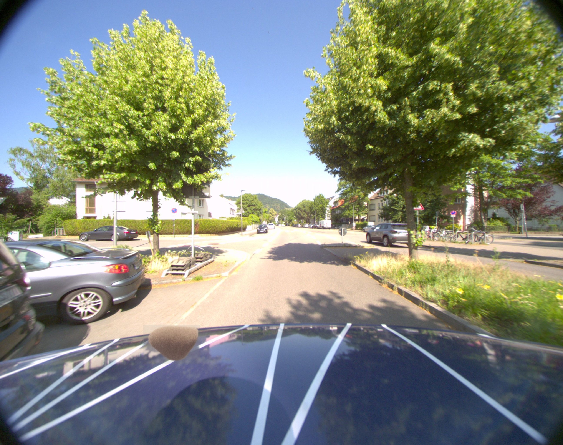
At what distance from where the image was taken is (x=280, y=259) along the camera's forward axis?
9730 millimetres

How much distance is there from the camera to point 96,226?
66.2 feet

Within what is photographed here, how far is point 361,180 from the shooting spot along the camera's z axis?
6254 millimetres

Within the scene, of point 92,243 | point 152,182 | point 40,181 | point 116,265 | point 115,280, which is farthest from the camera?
point 40,181

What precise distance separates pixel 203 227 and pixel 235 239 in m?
4.53

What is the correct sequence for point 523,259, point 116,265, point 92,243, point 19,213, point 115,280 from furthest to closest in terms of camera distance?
point 19,213
point 92,243
point 523,259
point 116,265
point 115,280

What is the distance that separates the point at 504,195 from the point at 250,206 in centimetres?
5424

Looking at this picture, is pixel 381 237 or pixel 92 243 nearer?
pixel 381 237

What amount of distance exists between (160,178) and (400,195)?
24.2ft

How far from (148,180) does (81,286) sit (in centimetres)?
355

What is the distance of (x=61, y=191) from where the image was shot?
37.1 metres

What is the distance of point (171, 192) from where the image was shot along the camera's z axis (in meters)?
5.60

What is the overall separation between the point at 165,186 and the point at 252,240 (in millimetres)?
12969

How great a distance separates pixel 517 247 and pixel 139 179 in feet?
69.9

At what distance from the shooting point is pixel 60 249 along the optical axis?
12.9 ft

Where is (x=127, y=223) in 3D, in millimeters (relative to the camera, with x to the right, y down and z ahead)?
(-15813, -127, 20166)

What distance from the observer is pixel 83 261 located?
3672mm

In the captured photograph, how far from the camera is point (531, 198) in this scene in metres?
22.8

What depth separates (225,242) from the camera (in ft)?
54.8

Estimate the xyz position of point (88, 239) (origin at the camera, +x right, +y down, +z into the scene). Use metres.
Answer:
(-16.91, 1.28, 17.18)

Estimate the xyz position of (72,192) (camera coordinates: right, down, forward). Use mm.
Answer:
(-39937, -6100, 37514)

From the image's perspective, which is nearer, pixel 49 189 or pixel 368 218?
pixel 49 189

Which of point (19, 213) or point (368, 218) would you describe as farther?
point (368, 218)
